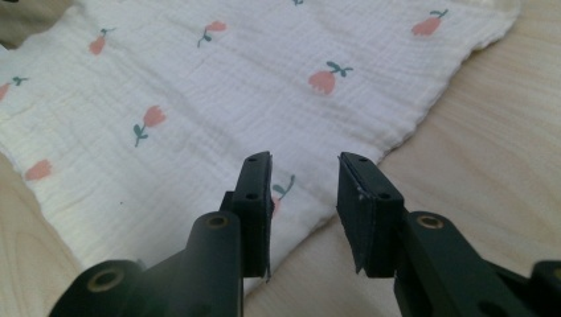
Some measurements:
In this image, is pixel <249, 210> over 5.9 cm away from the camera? Yes
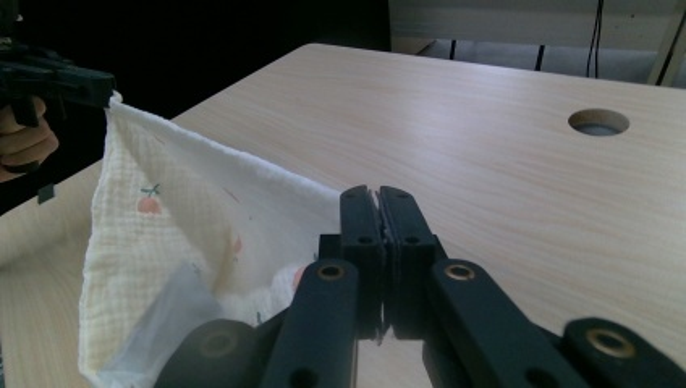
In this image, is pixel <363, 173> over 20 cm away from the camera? Yes
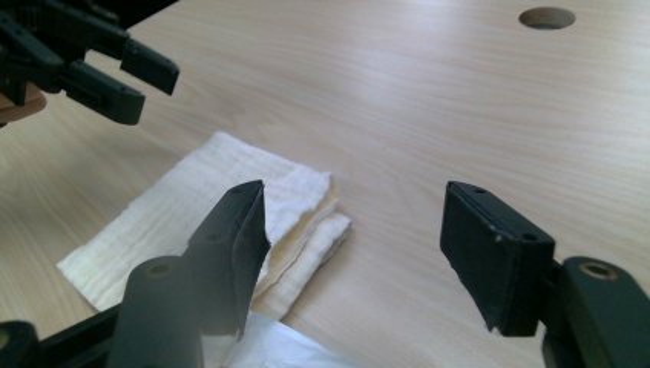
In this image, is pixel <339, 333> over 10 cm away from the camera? Yes
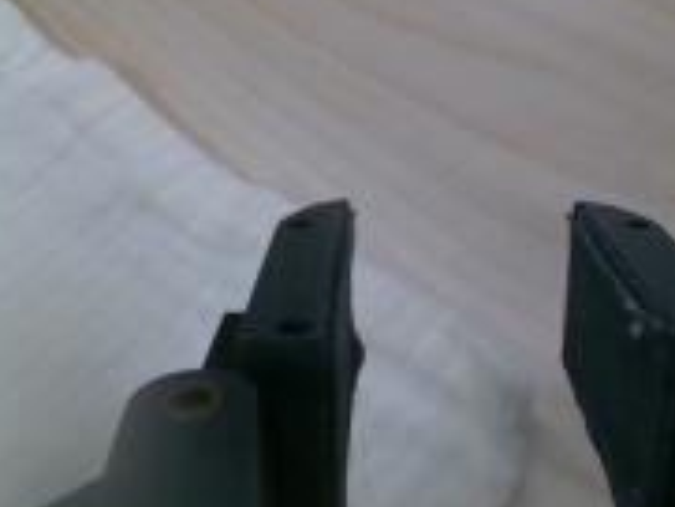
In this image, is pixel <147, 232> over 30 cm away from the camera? No
